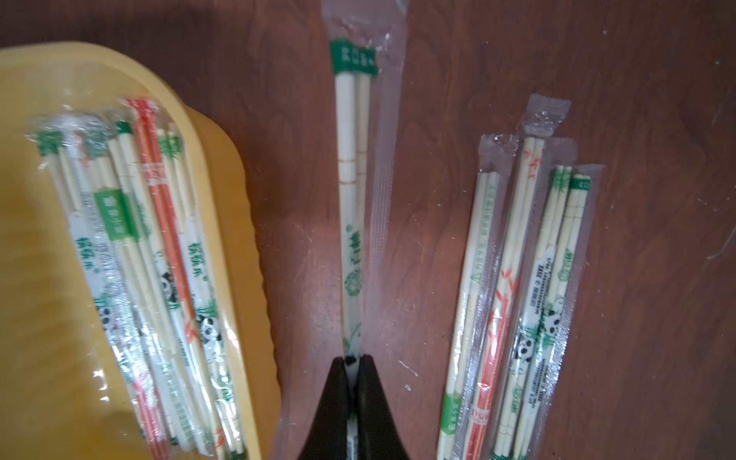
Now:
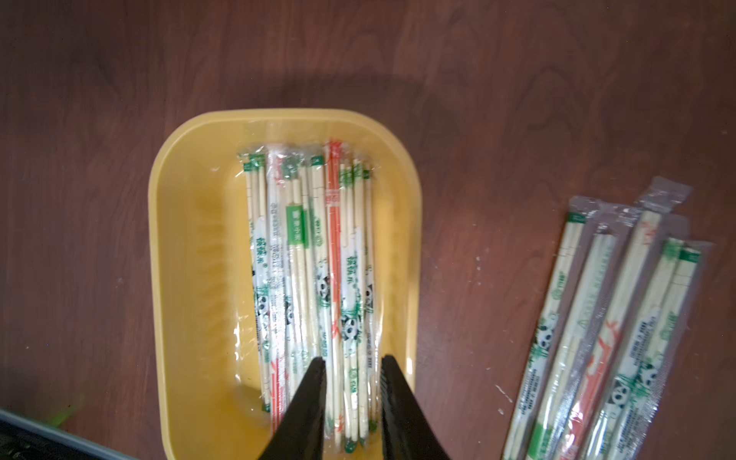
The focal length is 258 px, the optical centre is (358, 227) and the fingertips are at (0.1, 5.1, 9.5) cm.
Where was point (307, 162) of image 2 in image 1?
[114, 133]
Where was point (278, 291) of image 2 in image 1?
[120, 299]
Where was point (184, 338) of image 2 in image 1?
out of view
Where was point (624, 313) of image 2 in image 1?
[519, 259]
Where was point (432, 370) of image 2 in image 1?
[327, 357]
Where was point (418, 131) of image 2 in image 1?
[259, 76]
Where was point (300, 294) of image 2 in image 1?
[144, 299]
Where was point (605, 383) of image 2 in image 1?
[508, 339]
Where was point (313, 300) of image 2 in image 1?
[161, 303]
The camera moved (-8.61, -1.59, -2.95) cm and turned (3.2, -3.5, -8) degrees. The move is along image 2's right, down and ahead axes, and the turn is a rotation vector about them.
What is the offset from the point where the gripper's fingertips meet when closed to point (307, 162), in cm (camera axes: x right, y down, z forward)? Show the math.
Same point in image 1: (114, 133)
Lens distortion: small
With the camera's turn undone = (114, 133) rotated by (-3.2, 3.5, 8) degrees = (160, 124)
Disparity in x = 160 − 307 = -147 px
Pixels from centre = 160 − 358 = -198 px
Depth = (focal length × move right − pixels from centre × move ahead) / disparity = (258 × (-8.61) − (-198) × (-2.95)) / (-147) = (-2221.38 − 584.1) / (-147) = -2805.48 / (-147) = 19.1 cm
Right of the camera ≈ -3.7 cm
Down from the camera ≈ -4.4 cm
Offset = (right, down, depth) − fingertips = (-3.7, -4.4, 19.1) − (0.1, 5.1, 9.5) = (-3.8, -9.5, 9.6) cm
If I closed now, would that point be between the fingertips? no
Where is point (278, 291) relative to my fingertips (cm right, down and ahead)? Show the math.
Same point in image 1: (120, 299)
Lens distortion: small
With the camera's turn undone = (120, 299) rotated by (-3.2, 3.5, 8) degrees = (137, 279)
Disparity in x = 137 − 278 = -141 px
Pixels from centre = 137 − 358 = -221 px
Depth = (focal length × move right − pixels from centre × move ahead) / disparity = (258 × (-8.61) − (-221) × (-2.95)) / (-141) = (-2221.38 − 651.95) / (-141) = -2873.33 / (-141) = 20.4 cm
Right of the camera ≈ -6.3 cm
Down from the camera ≈ 4.8 cm
Offset = (right, down, depth) − fingertips = (-6.3, 4.8, 20.4) − (0.1, 5.1, 9.5) = (-6.4, -0.3, 10.9) cm
If I closed now, would that point be between the fingertips? no
